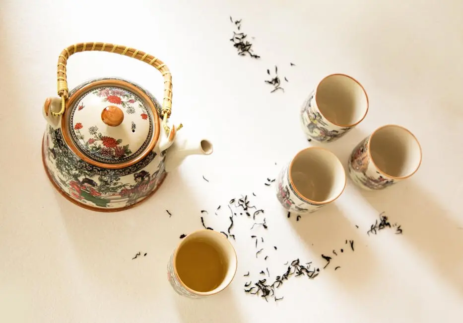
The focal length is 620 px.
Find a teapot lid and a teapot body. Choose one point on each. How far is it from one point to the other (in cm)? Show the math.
Teapot lid: pixel (111, 123), depth ≈ 57.0 cm
Teapot body: pixel (101, 178), depth ≈ 60.3 cm
Gap across the image ≈ 5.3 cm
Depth gap = 60.3 - 57.0 = 3.3 cm
Distance = √(gap across the image² + depth gap²) = √(5.3² + 3.3²) = 6.2 cm
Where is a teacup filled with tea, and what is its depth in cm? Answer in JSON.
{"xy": [202, 264], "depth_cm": 67.2}
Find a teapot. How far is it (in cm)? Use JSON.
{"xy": [111, 136], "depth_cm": 57.9}
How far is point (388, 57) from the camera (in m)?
0.801
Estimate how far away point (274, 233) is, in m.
0.715
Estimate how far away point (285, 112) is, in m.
0.757
